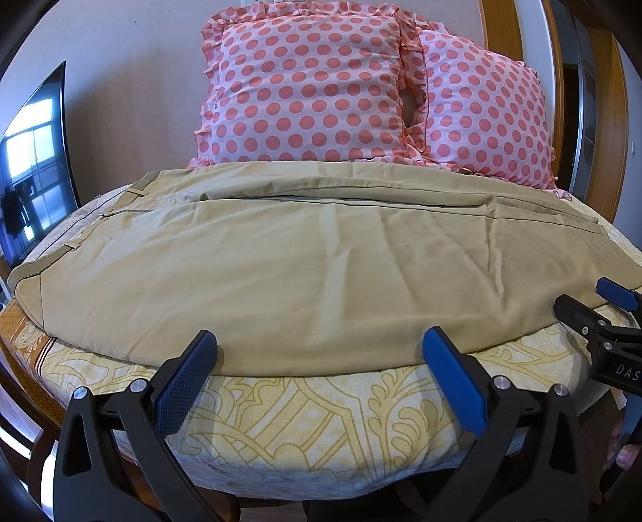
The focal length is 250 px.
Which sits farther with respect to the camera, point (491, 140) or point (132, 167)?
point (132, 167)

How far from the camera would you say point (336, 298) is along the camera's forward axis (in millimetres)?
139

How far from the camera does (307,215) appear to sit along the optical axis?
0.775ft

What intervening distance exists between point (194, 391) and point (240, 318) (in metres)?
0.052

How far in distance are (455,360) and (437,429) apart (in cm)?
3.2

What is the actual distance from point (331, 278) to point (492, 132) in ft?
1.668

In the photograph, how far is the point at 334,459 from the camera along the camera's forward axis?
7.1 centimetres

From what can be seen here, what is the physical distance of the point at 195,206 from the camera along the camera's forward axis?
0.833ft

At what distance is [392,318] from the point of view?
0.123 meters

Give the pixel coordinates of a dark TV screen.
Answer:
(36,160)

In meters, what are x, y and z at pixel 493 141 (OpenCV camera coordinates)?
(0.367, -0.254, 0.385)

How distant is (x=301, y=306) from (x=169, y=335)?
0.077m

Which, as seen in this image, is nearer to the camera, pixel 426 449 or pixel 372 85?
pixel 426 449

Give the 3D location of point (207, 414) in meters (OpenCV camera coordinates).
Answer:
(-0.049, 0.066, 0.084)

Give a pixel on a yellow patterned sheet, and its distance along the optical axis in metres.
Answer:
[313, 418], 0.086 metres

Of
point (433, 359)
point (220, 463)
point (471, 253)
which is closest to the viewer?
point (220, 463)

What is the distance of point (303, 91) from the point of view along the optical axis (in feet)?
1.308

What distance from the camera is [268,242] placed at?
0.195m

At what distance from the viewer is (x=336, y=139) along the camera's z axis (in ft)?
1.399
